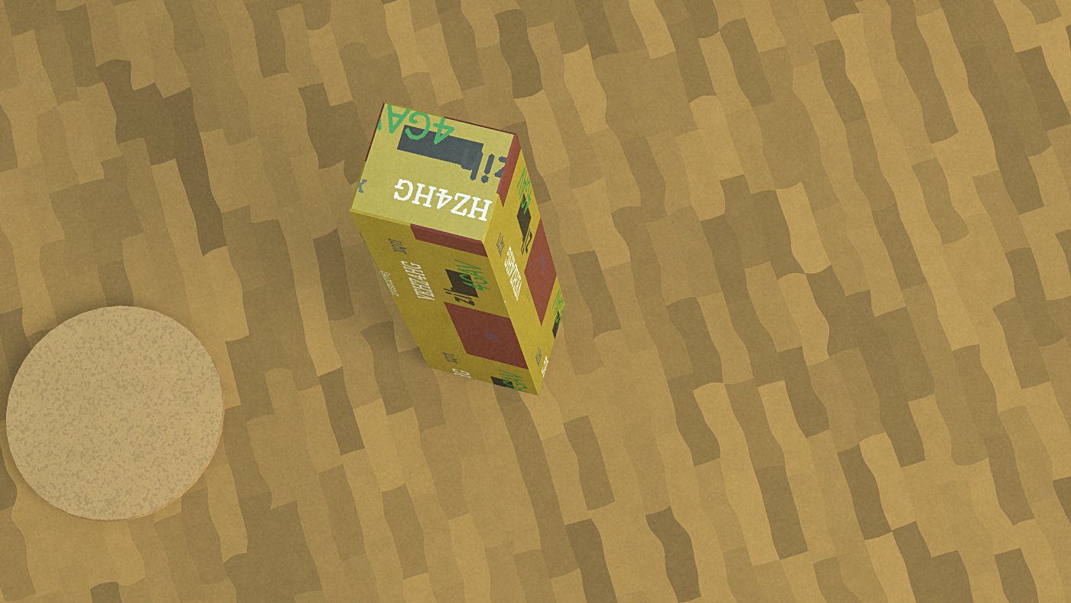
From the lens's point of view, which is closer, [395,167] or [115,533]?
[395,167]

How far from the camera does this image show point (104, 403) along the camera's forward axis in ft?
3.20

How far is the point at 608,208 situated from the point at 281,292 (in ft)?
0.44

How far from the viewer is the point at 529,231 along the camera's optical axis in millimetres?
855

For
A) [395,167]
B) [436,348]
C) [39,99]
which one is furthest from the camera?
[39,99]

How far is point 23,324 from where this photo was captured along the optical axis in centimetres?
99.2

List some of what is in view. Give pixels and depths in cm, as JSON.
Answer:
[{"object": "coaster", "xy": [115, 414], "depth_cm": 97.3}]

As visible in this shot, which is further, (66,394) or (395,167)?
(66,394)

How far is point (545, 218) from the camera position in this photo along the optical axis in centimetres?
98.4

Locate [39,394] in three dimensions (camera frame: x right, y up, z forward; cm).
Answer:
(-19.7, -3.7, 97.8)

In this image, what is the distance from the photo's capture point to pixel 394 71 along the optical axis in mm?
1008

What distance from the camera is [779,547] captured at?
93.8cm

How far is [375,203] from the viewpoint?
0.79 m

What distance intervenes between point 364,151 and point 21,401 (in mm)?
170

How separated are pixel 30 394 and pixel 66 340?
26mm

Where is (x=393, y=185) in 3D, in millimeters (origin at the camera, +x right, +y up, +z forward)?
(-45, 37, 787)

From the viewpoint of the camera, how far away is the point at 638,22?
1005 millimetres

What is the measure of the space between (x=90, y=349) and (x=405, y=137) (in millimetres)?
245
